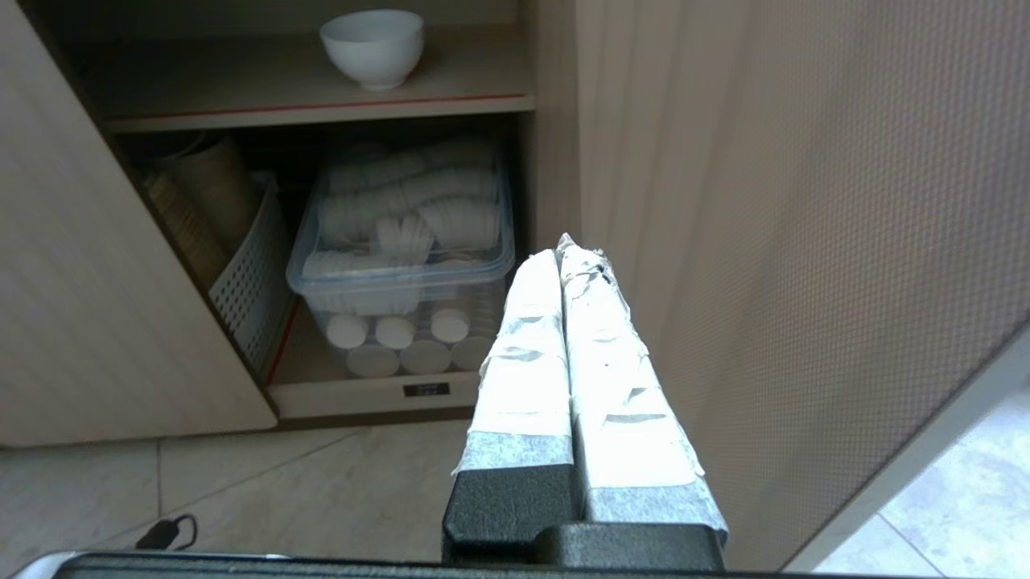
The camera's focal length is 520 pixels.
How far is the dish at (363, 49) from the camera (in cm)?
56.2
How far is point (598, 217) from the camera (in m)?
0.340
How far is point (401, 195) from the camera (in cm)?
82.0
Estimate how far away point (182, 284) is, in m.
0.580
